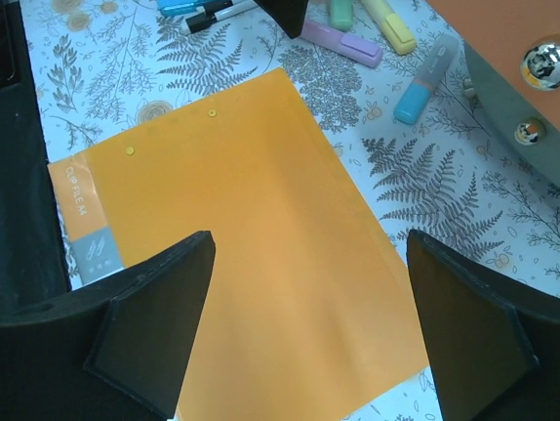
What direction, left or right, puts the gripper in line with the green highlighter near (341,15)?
Easy: right.
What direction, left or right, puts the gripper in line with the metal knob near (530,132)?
Easy: right.
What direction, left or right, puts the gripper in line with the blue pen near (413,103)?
Easy: right.
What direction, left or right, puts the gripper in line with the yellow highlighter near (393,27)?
Easy: right.
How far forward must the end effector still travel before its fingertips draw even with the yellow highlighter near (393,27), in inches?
Estimated 12.3 inches.
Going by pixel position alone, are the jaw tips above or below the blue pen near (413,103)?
The jaw tips appear below the blue pen near (413,103) in the image.
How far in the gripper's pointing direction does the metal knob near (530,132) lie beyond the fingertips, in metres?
Around 0.151 metres forward.
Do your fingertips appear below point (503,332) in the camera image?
No.
